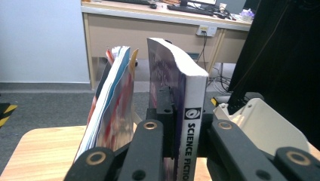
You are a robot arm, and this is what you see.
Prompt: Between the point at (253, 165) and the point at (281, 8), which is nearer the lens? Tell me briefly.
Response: The nearer one is the point at (253, 165).

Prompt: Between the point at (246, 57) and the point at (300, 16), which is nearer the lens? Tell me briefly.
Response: The nearer one is the point at (300, 16).

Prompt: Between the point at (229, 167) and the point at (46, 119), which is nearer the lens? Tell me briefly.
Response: The nearer one is the point at (229, 167).

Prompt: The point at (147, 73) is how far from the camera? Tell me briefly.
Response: 1971 mm.

